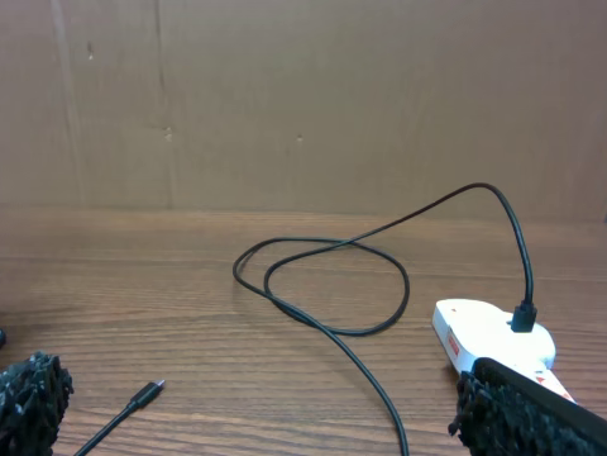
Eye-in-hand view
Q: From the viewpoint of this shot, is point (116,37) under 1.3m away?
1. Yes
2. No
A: 1
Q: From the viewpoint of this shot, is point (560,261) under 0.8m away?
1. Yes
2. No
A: 1
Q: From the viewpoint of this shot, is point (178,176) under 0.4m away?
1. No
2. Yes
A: 1
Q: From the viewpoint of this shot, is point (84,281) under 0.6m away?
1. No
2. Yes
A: 2
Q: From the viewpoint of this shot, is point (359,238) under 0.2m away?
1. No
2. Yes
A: 1
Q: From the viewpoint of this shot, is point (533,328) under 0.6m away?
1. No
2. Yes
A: 2
